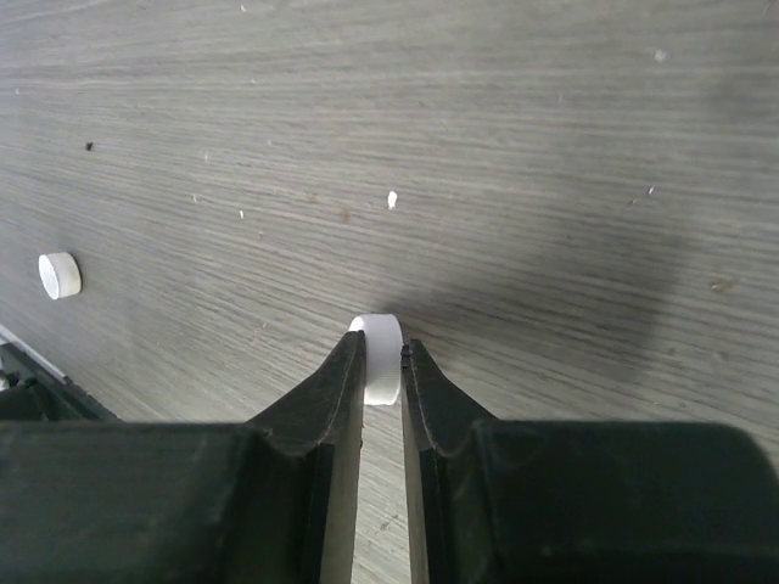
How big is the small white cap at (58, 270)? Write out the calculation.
Real size: about 2.9 cm
Edges: (54, 253), (65, 295)
Size in the image = sqrt((65 - 54)^2 + (295 - 253)^2) = 43 px
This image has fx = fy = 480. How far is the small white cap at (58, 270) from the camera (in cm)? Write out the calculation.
Depth = focal length * real size / size in the image = 480 * 2.9 / 43 = 32.4 cm
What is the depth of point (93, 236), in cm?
29.7
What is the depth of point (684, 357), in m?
0.115
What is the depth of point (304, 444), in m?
0.070
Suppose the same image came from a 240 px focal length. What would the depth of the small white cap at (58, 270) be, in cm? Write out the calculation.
Depth = focal length * real size / size in the image = 240 * 2.9 / 43 = 16.2 cm
